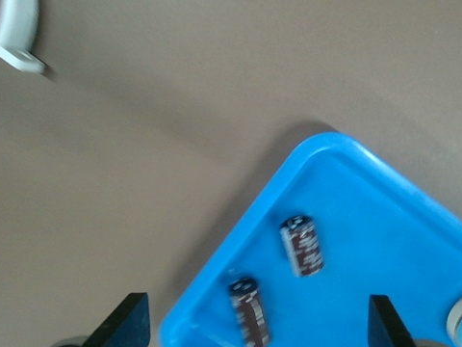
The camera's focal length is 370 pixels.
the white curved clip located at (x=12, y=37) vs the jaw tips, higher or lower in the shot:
higher
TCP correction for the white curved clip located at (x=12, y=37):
left by 19.1cm and up by 15.4cm
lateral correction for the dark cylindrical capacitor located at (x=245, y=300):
left
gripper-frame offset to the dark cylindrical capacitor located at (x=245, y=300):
left by 2.2cm, down by 6.4cm and forward by 16.1cm
